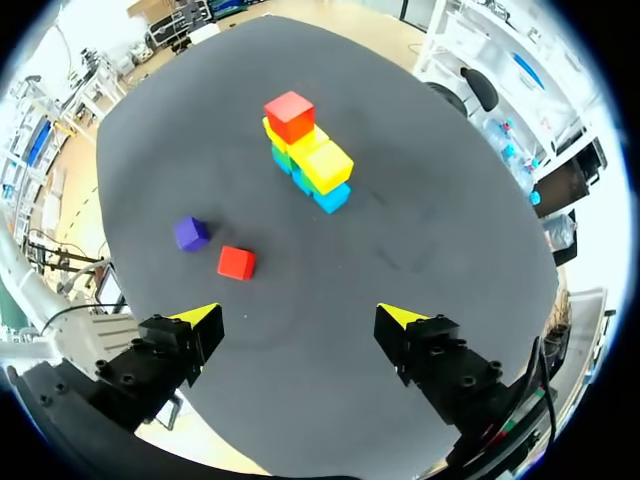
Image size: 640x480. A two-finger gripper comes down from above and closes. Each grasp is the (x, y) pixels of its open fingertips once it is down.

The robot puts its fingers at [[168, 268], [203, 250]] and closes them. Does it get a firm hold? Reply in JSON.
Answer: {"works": false, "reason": "finger_hits_object"}

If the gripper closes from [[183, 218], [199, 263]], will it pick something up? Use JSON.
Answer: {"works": true}

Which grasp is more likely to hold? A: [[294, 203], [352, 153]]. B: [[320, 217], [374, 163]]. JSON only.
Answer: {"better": "A", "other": "off_balance"}

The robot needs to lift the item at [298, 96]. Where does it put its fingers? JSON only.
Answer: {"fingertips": [[258, 134], [345, 135]]}

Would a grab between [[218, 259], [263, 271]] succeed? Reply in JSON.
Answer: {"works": true}

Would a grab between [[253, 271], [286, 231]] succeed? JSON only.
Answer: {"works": false, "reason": "finger_hits_object"}

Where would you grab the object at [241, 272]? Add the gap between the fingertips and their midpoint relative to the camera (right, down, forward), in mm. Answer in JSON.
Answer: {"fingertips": [[223, 240], [260, 290]], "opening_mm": 74, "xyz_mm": [-73, 36, 230]}

